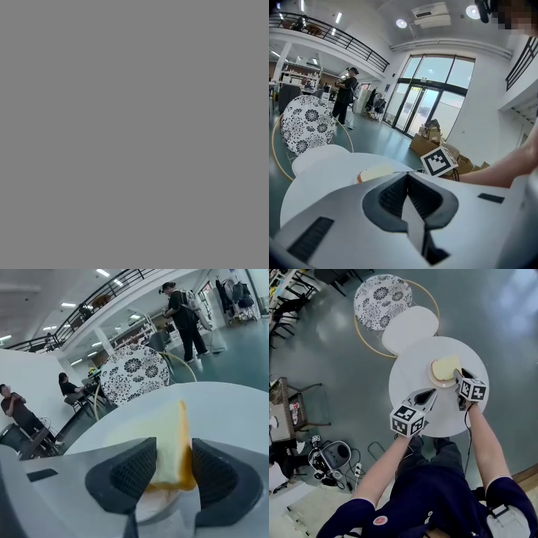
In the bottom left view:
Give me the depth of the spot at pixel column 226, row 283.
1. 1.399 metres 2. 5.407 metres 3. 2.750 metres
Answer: 1
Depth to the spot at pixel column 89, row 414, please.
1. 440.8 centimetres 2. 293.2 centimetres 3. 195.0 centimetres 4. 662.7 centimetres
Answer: 2
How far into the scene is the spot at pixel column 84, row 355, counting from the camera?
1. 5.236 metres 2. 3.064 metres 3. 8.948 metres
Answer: 1
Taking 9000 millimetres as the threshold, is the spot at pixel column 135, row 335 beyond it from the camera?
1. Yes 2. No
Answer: 2
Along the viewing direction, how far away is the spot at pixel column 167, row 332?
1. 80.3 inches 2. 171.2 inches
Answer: 2
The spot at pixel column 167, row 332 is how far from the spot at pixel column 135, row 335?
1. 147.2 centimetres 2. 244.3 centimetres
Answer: 1
